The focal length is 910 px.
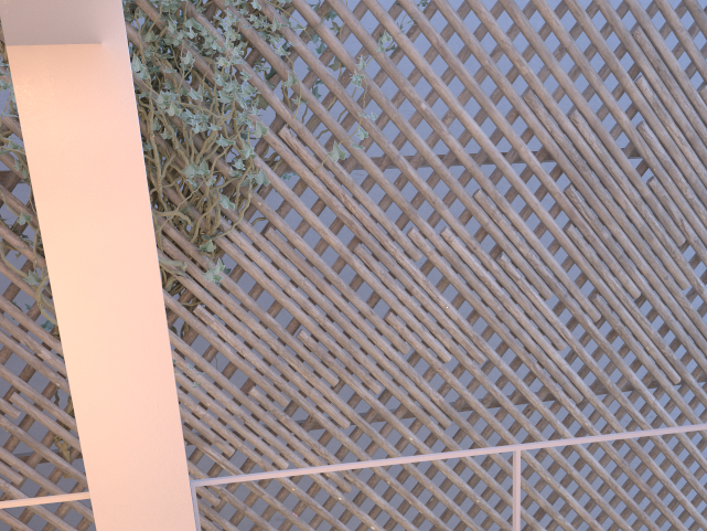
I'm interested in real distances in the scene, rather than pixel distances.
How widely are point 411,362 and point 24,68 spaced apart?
6.83ft

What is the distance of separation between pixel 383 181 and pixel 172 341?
82 centimetres

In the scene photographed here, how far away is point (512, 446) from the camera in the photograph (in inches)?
63.0

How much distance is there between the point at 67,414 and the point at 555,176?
180 centimetres

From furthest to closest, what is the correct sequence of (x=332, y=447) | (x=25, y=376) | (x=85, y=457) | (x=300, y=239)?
(x=332, y=447) → (x=300, y=239) → (x=25, y=376) → (x=85, y=457)

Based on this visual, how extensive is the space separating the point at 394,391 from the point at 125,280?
1907mm

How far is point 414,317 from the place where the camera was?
3.22 metres

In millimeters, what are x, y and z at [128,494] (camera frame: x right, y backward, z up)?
(-340, -1361, -317)

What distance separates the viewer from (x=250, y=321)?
3.03 meters

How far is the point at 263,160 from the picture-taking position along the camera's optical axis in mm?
3111

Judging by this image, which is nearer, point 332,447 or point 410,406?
point 410,406

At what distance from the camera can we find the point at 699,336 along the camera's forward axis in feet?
11.7

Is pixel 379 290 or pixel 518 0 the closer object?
pixel 379 290

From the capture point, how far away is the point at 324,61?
3192mm

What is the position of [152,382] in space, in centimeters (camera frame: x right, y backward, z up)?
(-29, -137, -16)

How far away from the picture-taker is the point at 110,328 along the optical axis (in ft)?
4.47

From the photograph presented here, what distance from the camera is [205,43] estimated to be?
298 cm

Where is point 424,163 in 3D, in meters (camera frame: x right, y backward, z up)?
(0.23, -3.35, 0.29)

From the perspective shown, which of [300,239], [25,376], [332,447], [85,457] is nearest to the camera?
[85,457]

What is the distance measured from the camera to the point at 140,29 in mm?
2949

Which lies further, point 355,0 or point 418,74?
point 355,0

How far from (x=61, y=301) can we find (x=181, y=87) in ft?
5.59

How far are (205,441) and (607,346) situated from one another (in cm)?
148
